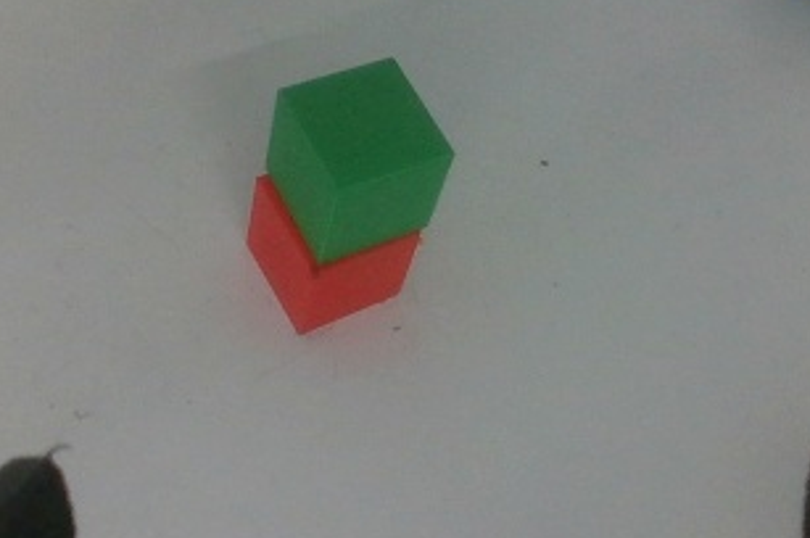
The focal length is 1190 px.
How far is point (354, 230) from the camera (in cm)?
44.3
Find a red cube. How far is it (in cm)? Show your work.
Position in the image: (328, 291)
Edges: (248, 242), (392, 294)
Size in the image = sqrt((392 - 248)^2 + (294 - 242)^2) = 153 px
Actual size: about 6.4 cm
Distance from the camera = focal length * actual size / size in the image = 1190 * 6.4 / 153 = 49.8 cm
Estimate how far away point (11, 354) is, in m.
0.468
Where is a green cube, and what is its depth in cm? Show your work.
Position in the image: (357, 151)
Edges: (329, 78), (388, 239)
Size in the image = sqrt((388 - 329)^2 + (239 - 78)^2) = 171 px
Actual size: about 6.5 cm
Distance from the camera = focal length * actual size / size in the image = 1190 * 6.5 / 171 = 45.2 cm
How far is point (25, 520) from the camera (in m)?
0.104
